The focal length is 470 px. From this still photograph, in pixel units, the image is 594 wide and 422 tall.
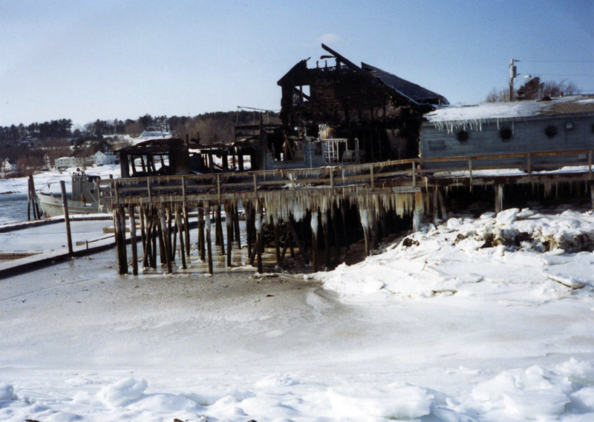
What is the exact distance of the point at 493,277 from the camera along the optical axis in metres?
11.4

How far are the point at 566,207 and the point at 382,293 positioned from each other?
702 cm

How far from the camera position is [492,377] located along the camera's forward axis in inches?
267

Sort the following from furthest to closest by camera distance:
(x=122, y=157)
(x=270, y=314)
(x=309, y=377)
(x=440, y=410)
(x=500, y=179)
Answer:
1. (x=122, y=157)
2. (x=500, y=179)
3. (x=270, y=314)
4. (x=309, y=377)
5. (x=440, y=410)

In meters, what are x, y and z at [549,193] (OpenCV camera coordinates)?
(8.54, -0.60, 15.85)

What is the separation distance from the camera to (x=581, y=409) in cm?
553

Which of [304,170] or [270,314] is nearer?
[270,314]

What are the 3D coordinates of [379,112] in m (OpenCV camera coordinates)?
(3.97, -4.78, 22.73)

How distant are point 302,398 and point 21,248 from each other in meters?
27.5

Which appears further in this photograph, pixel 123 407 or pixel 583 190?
pixel 583 190

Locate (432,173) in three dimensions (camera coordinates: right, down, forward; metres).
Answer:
(5.12, -1.40, 17.73)

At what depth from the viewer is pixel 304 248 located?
60.4 ft

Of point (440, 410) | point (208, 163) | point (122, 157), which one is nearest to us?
point (440, 410)

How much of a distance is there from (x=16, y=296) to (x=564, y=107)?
2175 cm

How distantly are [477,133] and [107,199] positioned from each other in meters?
15.0

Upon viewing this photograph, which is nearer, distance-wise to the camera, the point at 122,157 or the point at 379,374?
the point at 379,374

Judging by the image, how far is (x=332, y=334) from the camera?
1023 centimetres

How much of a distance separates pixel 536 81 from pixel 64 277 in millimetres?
36589

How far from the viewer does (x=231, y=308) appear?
1323cm

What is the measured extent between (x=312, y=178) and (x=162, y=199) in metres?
5.86

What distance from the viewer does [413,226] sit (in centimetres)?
1592

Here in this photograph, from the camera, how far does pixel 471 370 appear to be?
7.20 metres

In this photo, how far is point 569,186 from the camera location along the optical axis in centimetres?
1560
